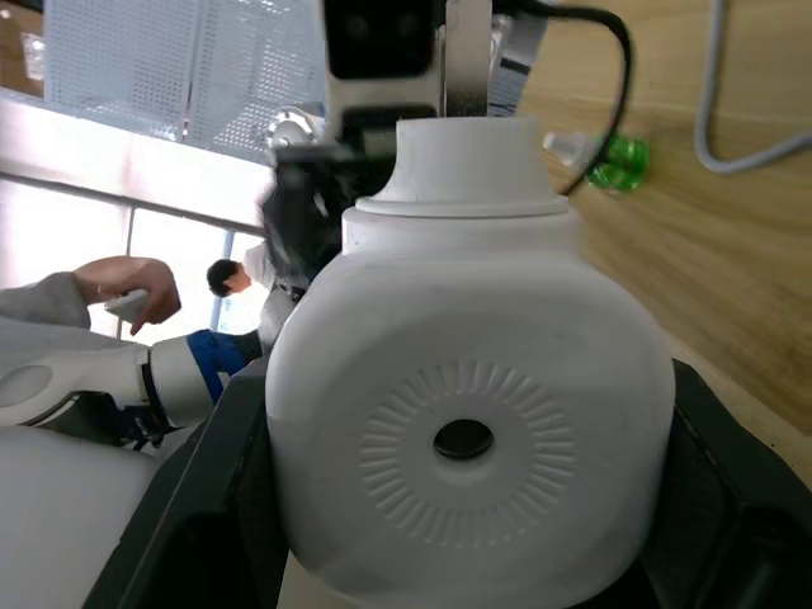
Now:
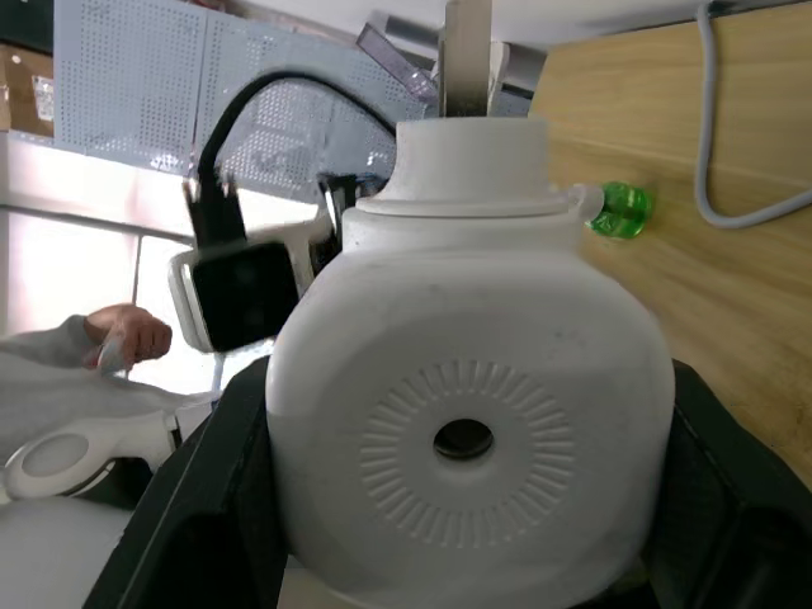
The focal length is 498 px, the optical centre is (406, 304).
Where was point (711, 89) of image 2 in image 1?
[716, 33]
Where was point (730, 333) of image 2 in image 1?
[724, 277]
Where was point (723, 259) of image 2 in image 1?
[721, 205]
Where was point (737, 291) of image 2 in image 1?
[734, 235]
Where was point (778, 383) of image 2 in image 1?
[771, 324]
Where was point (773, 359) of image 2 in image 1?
[767, 301]
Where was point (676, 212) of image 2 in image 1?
[675, 162]
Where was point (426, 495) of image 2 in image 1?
moved
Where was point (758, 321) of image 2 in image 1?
[753, 264]
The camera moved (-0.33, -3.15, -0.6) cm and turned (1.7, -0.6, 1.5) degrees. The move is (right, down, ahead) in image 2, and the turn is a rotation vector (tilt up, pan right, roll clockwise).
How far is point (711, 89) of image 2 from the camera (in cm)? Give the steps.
In image 1: (716, 33)
Lens distortion: small
Without the rotation = (716, 33) rotated by (-1.7, 0.6, -1.5) degrees = (711, 42)
Shift in y = 42 - 89 = -47 px
Pixels from centre = 42 - 304 = -262 px
Depth = (focal length * move down - pixels from centre * move ahead) / shift = (498 * (-3.15) - (-262) * (-0.6)) / (-47) = (-1568.7 - 157.2) / (-47) = -1725.9 / (-47) = 36.7 cm
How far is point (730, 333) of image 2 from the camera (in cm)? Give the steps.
In image 1: (724, 277)
Lens distortion: small
Without the rotation = (724, 277) rotated by (-1.7, 0.6, -1.5) degrees = (730, 283)
Shift in y = 283 - 333 = -50 px
Pixels from centre = 283 - 304 = -21 px
Depth = (focal length * move down - pixels from centre * move ahead) / shift = (498 * (-3.15) - (-21) * (-0.6)) / (-50) = (-1568.7 - 12.6) / (-50) = -1581.3 / (-50) = 31.6 cm
